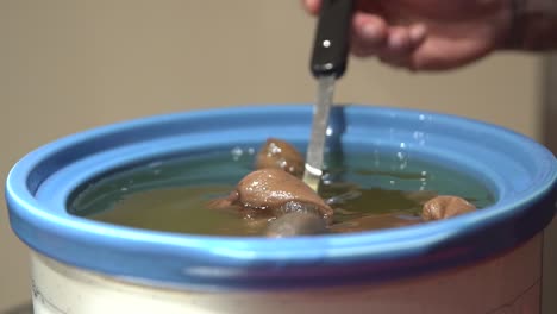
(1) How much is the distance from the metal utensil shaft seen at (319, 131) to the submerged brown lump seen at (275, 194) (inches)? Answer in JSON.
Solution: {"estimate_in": 2.9}
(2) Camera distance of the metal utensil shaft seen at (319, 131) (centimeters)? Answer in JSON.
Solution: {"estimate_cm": 59.4}
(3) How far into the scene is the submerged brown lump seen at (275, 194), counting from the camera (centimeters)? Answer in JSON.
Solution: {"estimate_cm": 53.1}
